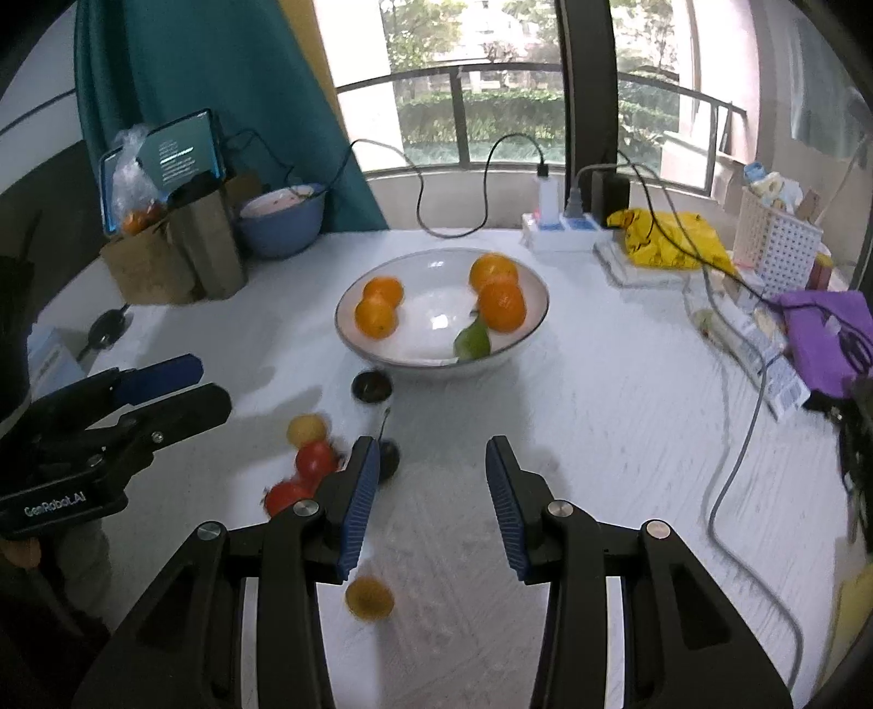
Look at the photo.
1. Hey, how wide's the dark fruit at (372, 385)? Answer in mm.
30 mm
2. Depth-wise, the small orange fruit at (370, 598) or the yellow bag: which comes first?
the small orange fruit
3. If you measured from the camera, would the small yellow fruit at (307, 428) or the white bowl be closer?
the small yellow fruit
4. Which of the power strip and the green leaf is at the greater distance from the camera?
the power strip
